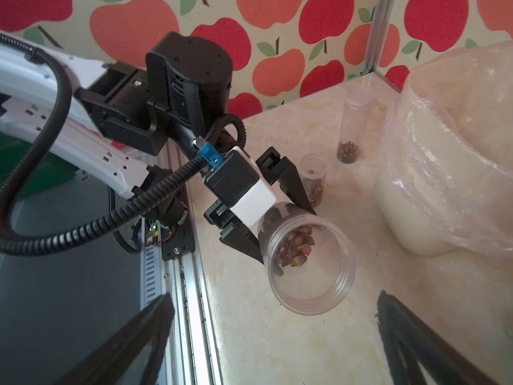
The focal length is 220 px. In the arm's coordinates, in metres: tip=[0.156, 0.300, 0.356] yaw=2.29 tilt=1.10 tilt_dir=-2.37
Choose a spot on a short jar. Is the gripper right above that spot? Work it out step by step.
Short jar: pixel (313, 177)
Where the gripper would land: (293, 344)
Gap right in the picture ≈ 0.054 m
Gap up in the picture ≈ 0.248 m
Picture right, in the arm's axes = (cos(yaw), sin(yaw)) = (cos(2.29), sin(2.29)) = (-0.659, 0.752)
Picture up, in the arm's axes = (-sin(yaw), cos(yaw)) = (-0.752, -0.659)
Move = gap right · picture right + gap up · picture up = 0.054 · (-0.659, 0.752) + 0.248 · (-0.752, -0.659) = (-0.222, -0.123) m
Goal = tip + move = (0.156, 0.300) + (-0.222, -0.123) = (-0.066, 0.177) m
Length of the move = √((-0.222)² + (-0.123)²) = 0.254 m
Lined up (within 0.02 m)? 0.254 ≥ 0.02, so no
